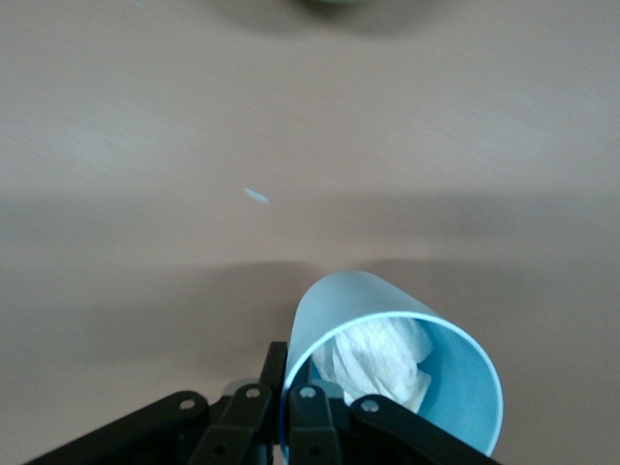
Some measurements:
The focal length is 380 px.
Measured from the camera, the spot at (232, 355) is 257 mm away.
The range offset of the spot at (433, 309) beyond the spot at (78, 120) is 37 mm.
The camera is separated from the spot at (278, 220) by 243 mm.
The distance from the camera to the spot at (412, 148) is 241 mm.
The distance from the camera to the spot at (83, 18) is 215 mm.
